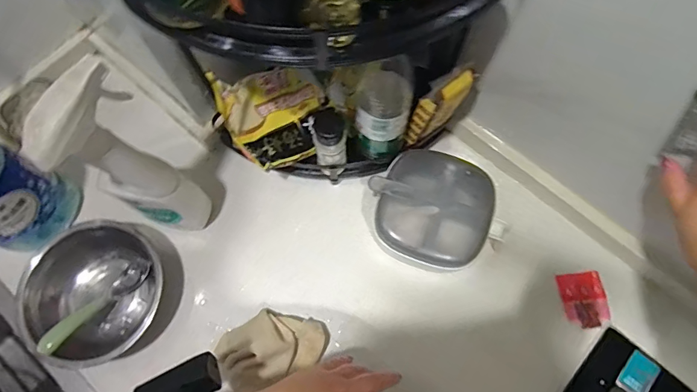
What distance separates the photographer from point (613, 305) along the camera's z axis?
0.545m

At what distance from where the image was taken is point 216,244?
1.900ft

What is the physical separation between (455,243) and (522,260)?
0.121m

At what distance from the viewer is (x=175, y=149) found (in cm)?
65.5

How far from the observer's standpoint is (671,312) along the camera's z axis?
0.518 metres

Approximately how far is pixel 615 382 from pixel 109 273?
0.650 m

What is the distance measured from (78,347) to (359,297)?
1.110 feet

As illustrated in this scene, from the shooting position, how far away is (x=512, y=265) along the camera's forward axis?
55.9 cm

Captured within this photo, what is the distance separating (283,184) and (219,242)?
4.63 inches

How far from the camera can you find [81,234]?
1.750ft

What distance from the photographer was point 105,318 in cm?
53.7

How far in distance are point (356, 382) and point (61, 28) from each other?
0.644 m

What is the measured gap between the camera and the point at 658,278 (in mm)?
527

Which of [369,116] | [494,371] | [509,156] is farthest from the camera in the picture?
[509,156]

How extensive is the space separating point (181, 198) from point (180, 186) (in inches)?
0.85

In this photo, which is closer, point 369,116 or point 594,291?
point 369,116

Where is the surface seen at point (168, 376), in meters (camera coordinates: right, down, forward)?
(-0.162, 0.162, 0.380)

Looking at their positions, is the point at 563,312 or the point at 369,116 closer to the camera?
the point at 369,116

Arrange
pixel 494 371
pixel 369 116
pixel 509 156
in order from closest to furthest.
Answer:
pixel 369 116 → pixel 494 371 → pixel 509 156

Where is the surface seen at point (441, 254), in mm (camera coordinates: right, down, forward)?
(111, 70, 506)

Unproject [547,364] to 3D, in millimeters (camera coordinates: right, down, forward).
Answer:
(245, 208, 522)

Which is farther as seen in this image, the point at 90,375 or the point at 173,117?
the point at 173,117

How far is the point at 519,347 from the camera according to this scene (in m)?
0.530
